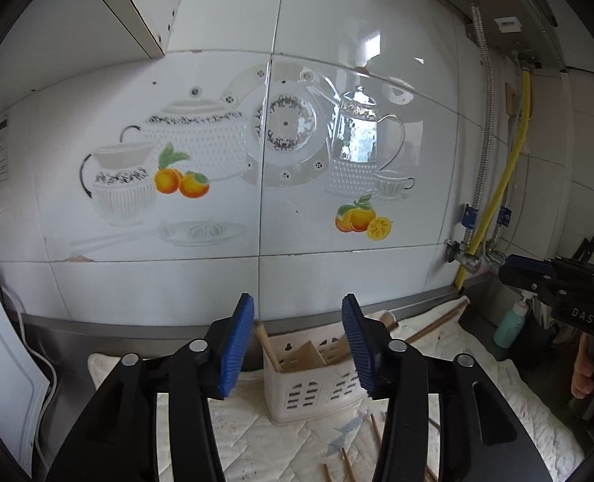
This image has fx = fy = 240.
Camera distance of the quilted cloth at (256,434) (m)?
0.254 metres, roughly.
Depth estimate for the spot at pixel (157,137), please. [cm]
Around 21.2 centimetres.
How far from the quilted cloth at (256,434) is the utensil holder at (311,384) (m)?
Close to 0.131 metres.
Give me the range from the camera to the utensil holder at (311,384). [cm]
I'd say 24.6 centimetres.
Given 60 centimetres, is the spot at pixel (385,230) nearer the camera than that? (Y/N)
Y
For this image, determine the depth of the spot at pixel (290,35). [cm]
I'd say 20.5 centimetres.
